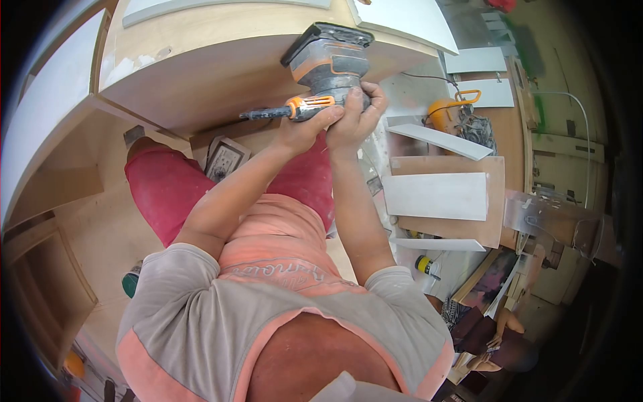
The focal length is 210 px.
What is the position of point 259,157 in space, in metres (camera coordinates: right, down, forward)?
(-0.083, -0.069, 0.295)

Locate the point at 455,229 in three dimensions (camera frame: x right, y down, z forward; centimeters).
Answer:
(98.8, 18.3, 119.1)

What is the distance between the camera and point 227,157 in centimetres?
58.7

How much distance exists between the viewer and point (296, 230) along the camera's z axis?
41.2 cm

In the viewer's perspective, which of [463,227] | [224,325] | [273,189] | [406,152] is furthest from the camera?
[406,152]

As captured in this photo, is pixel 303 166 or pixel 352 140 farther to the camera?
pixel 303 166

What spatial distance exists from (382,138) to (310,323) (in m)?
1.435

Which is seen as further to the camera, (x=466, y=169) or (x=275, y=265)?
(x=466, y=169)

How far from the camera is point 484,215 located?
935mm

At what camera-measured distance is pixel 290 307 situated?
0.192m

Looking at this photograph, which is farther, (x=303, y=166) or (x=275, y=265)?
(x=303, y=166)

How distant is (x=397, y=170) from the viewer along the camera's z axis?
55.64 inches

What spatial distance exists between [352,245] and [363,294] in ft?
0.432

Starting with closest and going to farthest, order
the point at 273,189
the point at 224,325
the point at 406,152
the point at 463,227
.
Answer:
the point at 224,325 → the point at 273,189 → the point at 463,227 → the point at 406,152

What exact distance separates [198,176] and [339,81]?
0.388 meters

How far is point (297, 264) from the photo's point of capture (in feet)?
1.035

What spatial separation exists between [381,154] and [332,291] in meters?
1.345

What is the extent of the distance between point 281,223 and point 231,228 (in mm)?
109

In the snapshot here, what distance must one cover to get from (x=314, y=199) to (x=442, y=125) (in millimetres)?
1456

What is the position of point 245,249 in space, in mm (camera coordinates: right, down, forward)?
(-110, 73, 307)

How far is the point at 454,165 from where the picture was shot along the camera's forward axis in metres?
1.032

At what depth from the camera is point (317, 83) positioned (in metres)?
0.243

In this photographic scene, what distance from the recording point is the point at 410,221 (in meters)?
1.507
